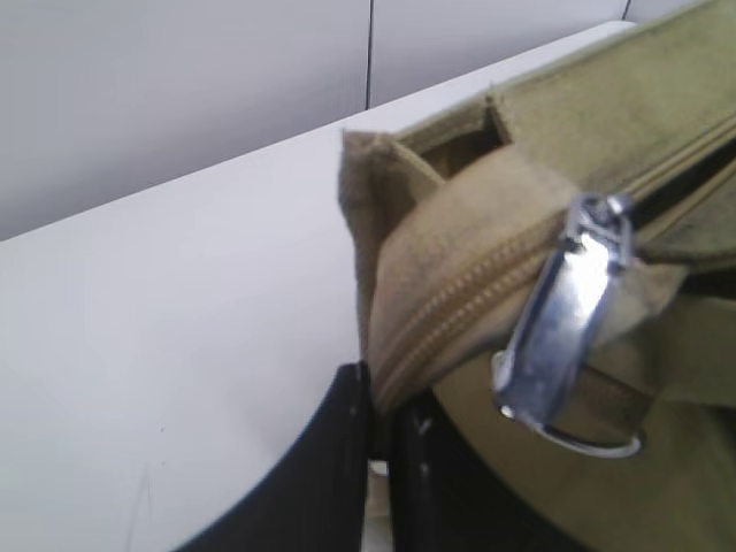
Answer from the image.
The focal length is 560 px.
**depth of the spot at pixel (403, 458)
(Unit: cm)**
8.5

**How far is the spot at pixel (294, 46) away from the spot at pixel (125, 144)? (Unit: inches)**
6.3

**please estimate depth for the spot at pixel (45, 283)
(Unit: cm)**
33.4

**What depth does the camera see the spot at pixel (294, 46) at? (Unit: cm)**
47.9

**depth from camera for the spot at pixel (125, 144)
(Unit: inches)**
16.8

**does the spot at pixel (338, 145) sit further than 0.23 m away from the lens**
Yes

